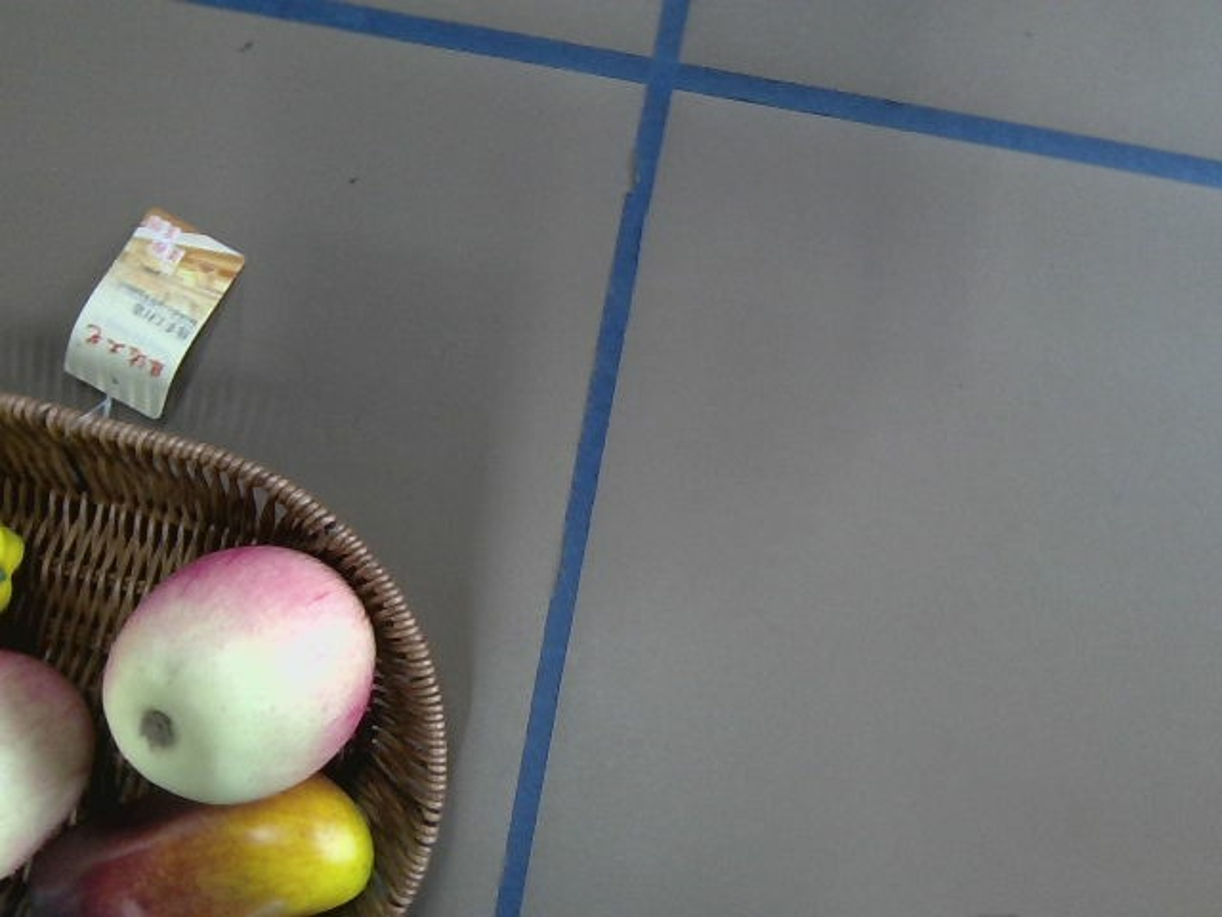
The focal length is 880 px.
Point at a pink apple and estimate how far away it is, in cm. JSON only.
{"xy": [239, 667], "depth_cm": 27.2}
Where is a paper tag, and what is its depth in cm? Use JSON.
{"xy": [142, 319], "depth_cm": 33.5}
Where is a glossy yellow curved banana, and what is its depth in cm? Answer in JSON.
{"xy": [10, 543], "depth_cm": 31.5}
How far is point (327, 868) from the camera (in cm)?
31.0
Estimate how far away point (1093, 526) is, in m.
0.342
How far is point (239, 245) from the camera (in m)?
0.343
